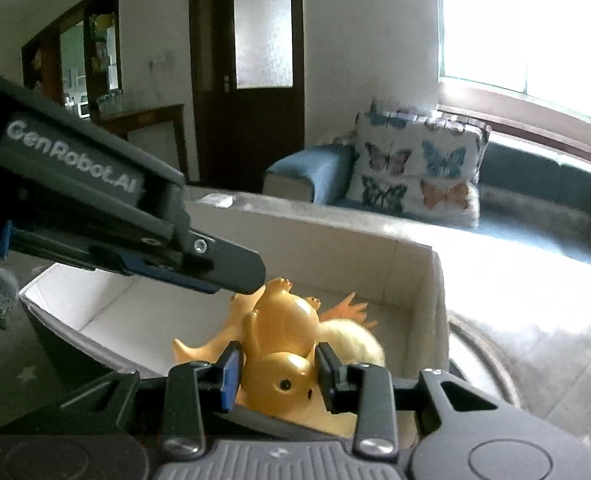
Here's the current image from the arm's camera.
Tell me the distance between the camera and the spot at pixel 155,6. Reply in plain English. Answer: The z-distance from the camera to the spot at pixel 155,6 is 195 cm.
Find the distance between the spot at pixel 108,21 and the camera. Reply in plain English. Answer: The estimated depth of the spot at pixel 108,21 from the camera is 228 cm.
Does the spot at pixel 414,341 or the spot at pixel 410,129 sit farther from the camera? Reply in plain English. Answer: Comparing the spot at pixel 410,129 and the spot at pixel 414,341, the more distant object is the spot at pixel 410,129.
Could you check if the spot at pixel 494,136 is closer to the camera than 100 cm? Answer: no
Is the separation between the spot at pixel 88,352 and the camera under 10 cm? Answer: no
